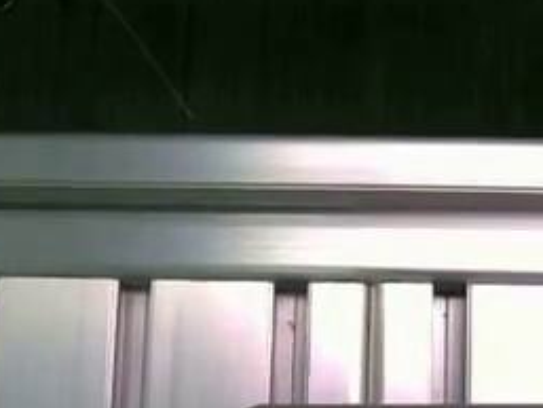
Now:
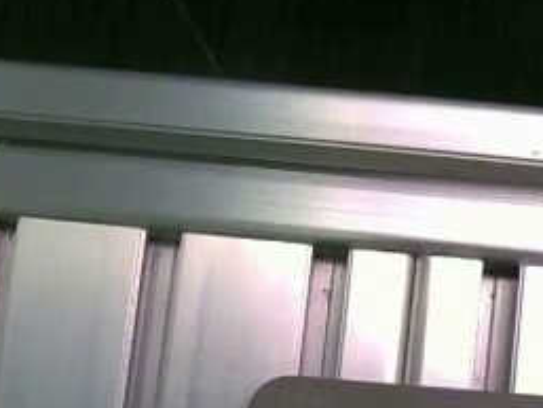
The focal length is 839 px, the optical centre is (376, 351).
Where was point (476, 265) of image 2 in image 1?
[426, 288]
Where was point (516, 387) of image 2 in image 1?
[472, 398]
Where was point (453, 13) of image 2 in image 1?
[410, 34]
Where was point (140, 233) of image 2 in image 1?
[113, 283]
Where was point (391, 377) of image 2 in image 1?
[356, 397]
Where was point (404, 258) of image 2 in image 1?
[359, 287]
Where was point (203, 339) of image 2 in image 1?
[179, 376]
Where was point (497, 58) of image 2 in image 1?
[456, 74]
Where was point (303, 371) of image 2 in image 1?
[273, 399]
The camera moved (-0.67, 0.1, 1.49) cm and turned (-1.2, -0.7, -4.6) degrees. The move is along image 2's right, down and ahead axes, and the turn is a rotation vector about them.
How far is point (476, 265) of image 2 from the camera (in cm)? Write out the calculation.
Match in image 1: (426, 288)
Lens distortion: small
Without the rotation = (426, 288) rotated by (1.2, 0.7, 4.6) degrees = (442, 275)
Disparity in x = 442 − 476 = -34 px
Pixels from centre = 442 − 376 = 66 px
Depth = (focal length × move right − pixels from centre × move ahead) / disparity = (839 × (-0.67) − 66 × 1.49) / (-34) = (-562.13 − 98.34) / (-34) = -660.47 / (-34) = 19.4 cm
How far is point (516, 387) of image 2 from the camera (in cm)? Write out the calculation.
Match in image 1: (472, 398)
Lens distortion: small
Without the rotation = (472, 398) rotated by (1.2, 0.7, 4.6) degrees = (479, 388)
Disparity in x = 479 − 516 = -37 px
Pixels from centre = 479 − 376 = 103 px
Depth = (focal length × move right − pixels from centre × move ahead) / disparity = (839 × (-0.67) − 103 × 1.49) / (-37) = (-562.13 − 153.47) / (-37) = -715.6 / (-37) = 19.3 cm
